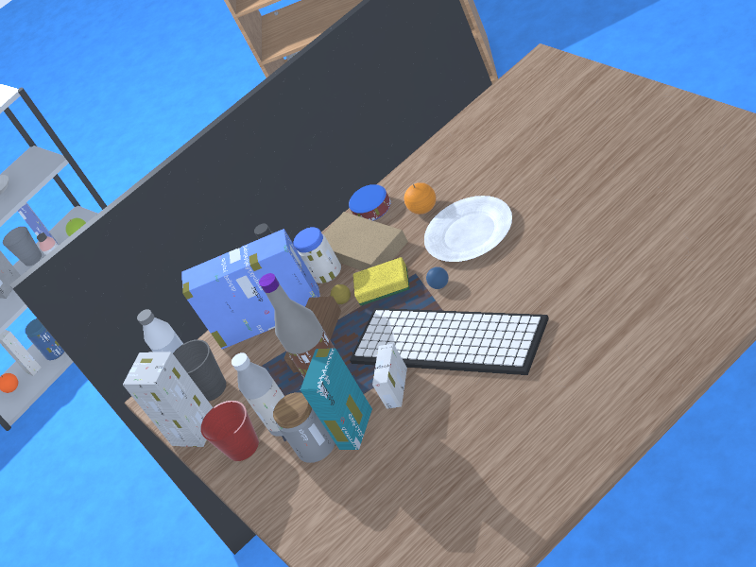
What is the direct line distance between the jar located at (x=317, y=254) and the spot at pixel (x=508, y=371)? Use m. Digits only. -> 0.51
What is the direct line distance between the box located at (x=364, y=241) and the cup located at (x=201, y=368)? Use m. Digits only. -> 0.43
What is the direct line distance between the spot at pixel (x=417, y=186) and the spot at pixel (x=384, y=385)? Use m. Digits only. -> 0.52
